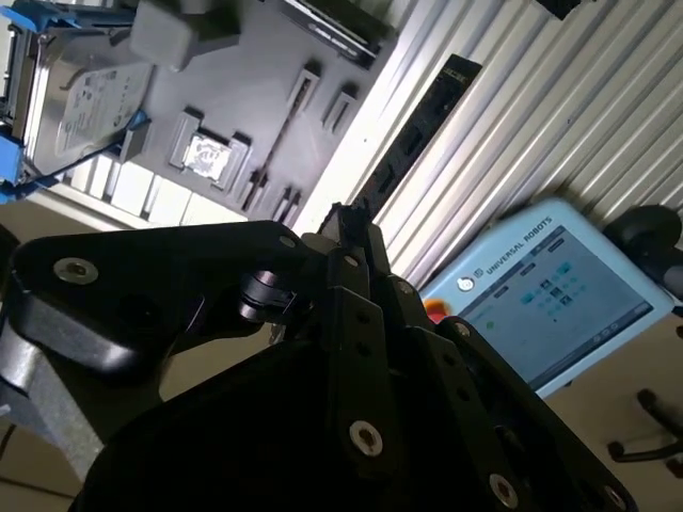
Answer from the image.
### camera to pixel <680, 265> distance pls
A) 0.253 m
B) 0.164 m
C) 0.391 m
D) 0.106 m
C

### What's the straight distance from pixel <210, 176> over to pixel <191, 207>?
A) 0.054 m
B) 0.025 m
A

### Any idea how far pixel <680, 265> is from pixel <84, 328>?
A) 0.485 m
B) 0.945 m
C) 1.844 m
A

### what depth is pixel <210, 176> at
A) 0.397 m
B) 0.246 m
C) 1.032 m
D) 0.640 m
A

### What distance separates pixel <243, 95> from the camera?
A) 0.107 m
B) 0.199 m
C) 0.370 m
C

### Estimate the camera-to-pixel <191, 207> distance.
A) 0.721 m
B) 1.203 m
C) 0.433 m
C

